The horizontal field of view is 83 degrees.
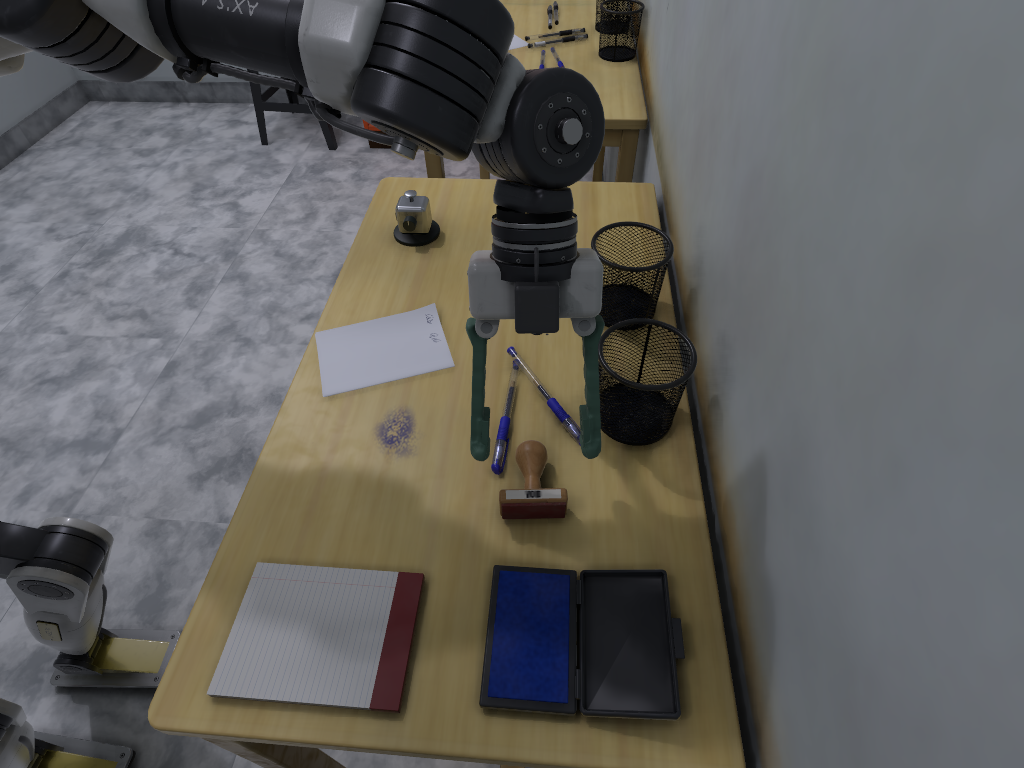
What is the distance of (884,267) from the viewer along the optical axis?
0.29m

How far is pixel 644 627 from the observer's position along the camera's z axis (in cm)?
46.0

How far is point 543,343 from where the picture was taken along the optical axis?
0.69m

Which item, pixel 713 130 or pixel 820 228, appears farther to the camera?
pixel 713 130

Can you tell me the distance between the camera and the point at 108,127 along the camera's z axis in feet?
9.12

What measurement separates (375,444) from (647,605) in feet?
1.00

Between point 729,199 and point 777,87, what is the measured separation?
123mm

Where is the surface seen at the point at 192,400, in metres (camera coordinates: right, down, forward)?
(-0.900, 0.046, 1.630)

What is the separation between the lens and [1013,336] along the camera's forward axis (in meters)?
0.20

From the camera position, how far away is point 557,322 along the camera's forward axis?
41.5 centimetres

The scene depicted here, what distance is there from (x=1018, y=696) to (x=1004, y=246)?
0.16 meters

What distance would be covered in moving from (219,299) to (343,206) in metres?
0.63

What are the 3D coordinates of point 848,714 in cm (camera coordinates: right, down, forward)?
(17.6, 17.2, 30.2)

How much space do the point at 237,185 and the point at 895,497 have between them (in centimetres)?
265.3

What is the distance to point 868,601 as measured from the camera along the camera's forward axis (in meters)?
0.29

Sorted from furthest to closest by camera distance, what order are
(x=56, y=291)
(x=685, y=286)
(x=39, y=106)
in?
(x=39, y=106) > (x=56, y=291) > (x=685, y=286)

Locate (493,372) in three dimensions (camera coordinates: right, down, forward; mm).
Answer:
(-21, -13, 661)

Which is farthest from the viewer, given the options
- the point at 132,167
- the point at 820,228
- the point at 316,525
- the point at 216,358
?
the point at 132,167

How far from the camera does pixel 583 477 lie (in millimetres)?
567

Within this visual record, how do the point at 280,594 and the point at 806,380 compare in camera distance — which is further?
the point at 280,594

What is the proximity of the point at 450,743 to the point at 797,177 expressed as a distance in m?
0.47

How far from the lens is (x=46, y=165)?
100.20 inches

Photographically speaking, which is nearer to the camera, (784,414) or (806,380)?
(806,380)
